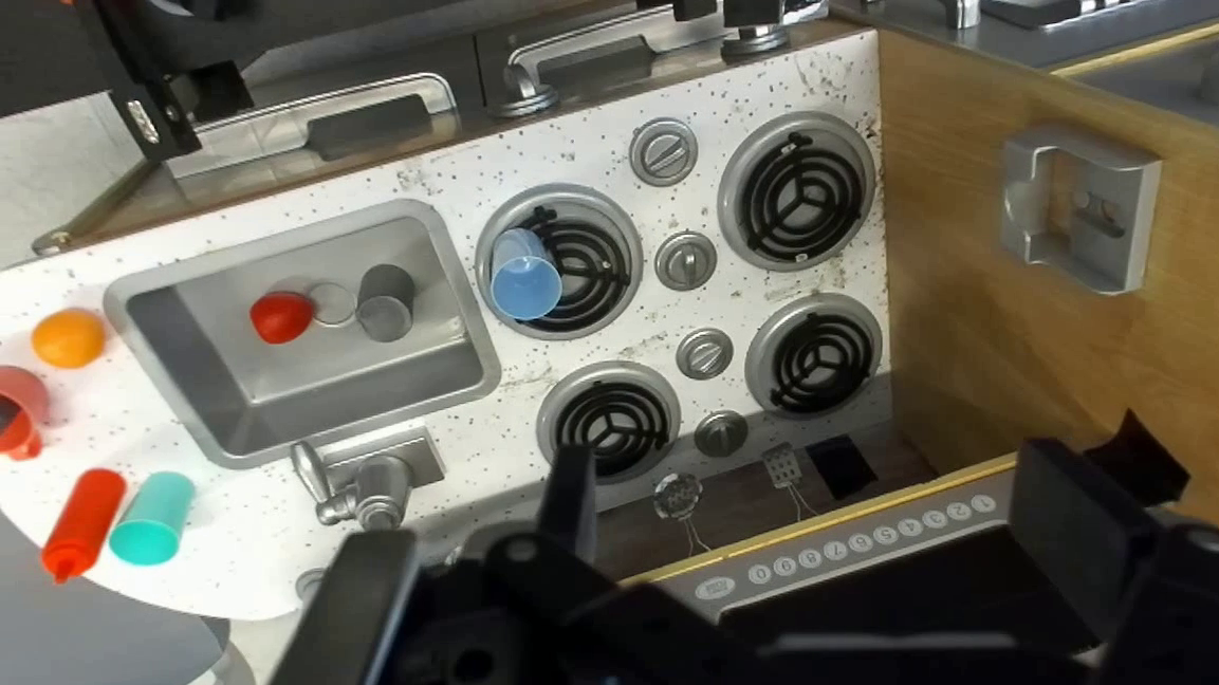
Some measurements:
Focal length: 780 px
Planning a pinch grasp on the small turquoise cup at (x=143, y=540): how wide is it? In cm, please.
4.4 centimeters.
